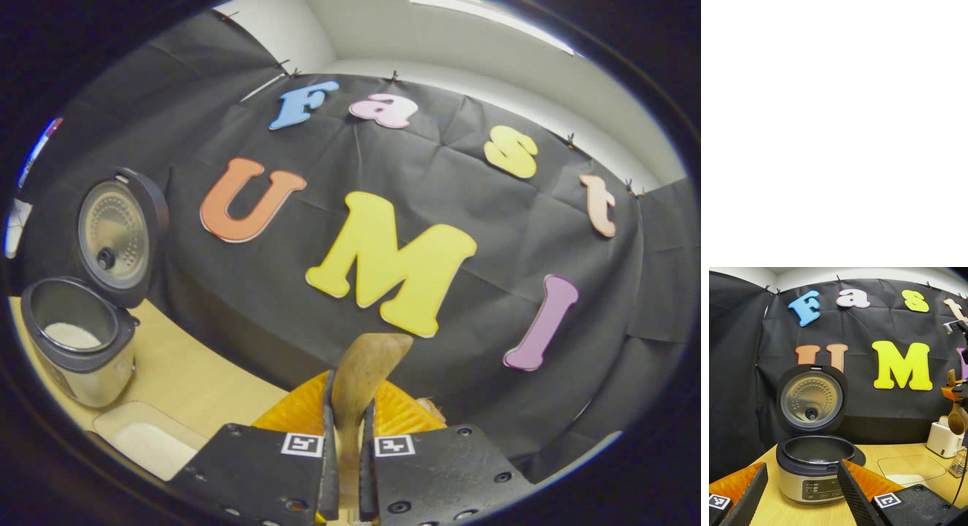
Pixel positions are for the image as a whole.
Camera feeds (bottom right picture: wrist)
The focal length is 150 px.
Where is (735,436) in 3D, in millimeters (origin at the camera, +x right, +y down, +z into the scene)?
(-599, 279, 693)

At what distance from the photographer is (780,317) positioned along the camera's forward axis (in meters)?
0.884

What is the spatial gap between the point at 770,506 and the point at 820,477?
6.71 inches

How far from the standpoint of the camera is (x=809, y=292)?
2.729 ft

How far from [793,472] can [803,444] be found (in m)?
0.162

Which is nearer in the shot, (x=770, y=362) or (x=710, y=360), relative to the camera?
(x=710, y=360)

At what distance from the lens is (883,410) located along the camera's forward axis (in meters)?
0.745

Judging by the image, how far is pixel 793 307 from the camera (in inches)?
34.17

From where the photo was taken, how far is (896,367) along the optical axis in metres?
0.721

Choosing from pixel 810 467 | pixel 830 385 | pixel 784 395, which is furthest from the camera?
pixel 830 385

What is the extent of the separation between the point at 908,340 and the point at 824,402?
2.018 ft

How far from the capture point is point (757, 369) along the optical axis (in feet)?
2.734

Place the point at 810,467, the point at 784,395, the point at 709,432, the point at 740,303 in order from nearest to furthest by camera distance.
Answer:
1. the point at 810,467
2. the point at 784,395
3. the point at 709,432
4. the point at 740,303

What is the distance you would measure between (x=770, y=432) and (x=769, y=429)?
0.022 m

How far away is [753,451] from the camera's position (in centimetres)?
78.6

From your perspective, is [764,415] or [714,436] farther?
[764,415]

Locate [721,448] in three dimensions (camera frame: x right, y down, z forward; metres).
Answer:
(-0.657, 0.346, 0.603)

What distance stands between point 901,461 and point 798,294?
134.1 centimetres

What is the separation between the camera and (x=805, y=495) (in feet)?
0.796

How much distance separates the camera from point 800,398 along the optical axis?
42.9 cm

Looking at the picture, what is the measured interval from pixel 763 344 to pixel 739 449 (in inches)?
31.92

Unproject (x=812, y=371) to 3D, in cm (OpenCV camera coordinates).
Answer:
(-7.0, -7.9, 39.7)

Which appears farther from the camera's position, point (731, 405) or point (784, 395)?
point (731, 405)
